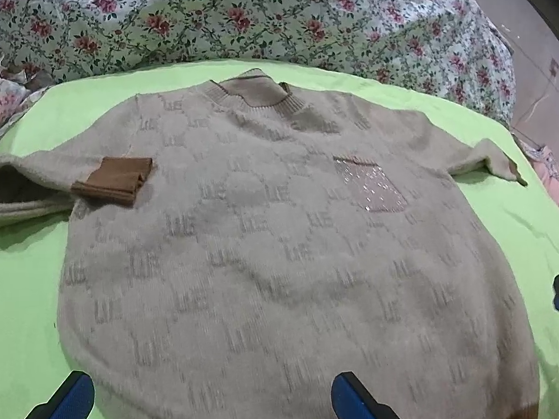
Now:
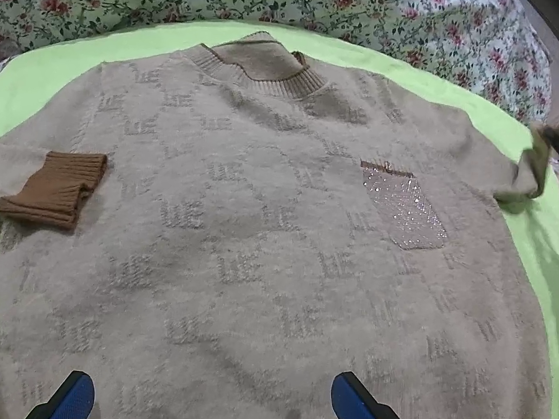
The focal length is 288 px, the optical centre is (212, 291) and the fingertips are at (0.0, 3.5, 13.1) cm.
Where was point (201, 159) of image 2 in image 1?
[220, 159]
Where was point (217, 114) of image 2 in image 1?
[227, 131]
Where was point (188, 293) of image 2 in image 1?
[220, 237]
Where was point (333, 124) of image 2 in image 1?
[312, 134]
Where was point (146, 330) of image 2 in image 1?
[193, 259]
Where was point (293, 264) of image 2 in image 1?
[288, 219]
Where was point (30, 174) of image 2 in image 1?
[91, 171]
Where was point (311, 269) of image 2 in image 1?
[301, 222]
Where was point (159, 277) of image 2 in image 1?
[199, 228]
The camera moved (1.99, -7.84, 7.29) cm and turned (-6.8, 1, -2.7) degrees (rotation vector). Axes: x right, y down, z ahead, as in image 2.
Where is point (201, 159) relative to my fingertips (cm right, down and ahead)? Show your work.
Same point in image 1: (220, 159)
Lens distortion: too large to triangulate
Depth by eye ≈ 20.3 cm
Right of the camera ≈ -0.9 cm
Down from the camera ≈ -10.1 cm
From the fingertips = (right, down, depth) − fingertips = (-0.9, -10.1, 20.3) − (0.0, 3.5, 13.1) = (-0.9, -13.6, 7.2) cm
Is that point where the fingertips would close? no
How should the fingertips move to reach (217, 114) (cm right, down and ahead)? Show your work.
Same point in image 1: (227, 131)
Lens distortion: too large to triangulate
Depth by eye ≈ 22.6 cm
Right of the camera ≈ 0.4 cm
Down from the camera ≈ -16.1 cm
From the fingertips = (right, down, depth) − fingertips = (0.4, -16.1, 22.6) − (0.0, 3.5, 13.1) = (0.4, -19.6, 9.5) cm
Is that point where the fingertips would close? no
